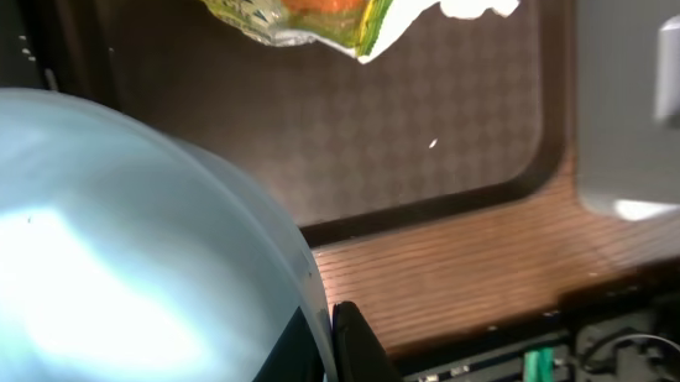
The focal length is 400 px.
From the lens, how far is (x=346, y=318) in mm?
81

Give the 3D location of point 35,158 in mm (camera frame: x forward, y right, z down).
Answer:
(106, -84, -9)

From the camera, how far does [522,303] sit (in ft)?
1.067

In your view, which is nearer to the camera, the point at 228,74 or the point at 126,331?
the point at 126,331

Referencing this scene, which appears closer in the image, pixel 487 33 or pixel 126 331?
pixel 126 331

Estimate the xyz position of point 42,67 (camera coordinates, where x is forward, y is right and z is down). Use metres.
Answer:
(0.201, -0.156, -0.065)

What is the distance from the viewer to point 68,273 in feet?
0.407

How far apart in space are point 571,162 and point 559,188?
0.071 ft

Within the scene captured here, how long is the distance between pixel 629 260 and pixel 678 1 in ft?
0.693

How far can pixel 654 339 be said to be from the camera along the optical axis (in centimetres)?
33.6

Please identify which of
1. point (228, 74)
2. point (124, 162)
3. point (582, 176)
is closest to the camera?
point (124, 162)

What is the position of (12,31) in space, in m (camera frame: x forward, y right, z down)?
(0.194, -0.167, -0.081)

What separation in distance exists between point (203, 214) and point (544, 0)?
27.3cm

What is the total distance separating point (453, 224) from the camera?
29.3cm

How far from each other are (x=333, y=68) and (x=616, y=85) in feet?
0.622

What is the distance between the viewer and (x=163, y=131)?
0.736ft

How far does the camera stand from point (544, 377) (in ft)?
1.045

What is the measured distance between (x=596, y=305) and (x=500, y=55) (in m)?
0.224

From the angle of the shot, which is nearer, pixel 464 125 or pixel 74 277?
pixel 74 277

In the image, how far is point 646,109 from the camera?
0.842 feet

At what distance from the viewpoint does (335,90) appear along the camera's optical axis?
0.811ft

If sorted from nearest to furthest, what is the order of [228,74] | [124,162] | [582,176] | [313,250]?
[124,162], [228,74], [313,250], [582,176]

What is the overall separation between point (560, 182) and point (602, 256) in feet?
0.271
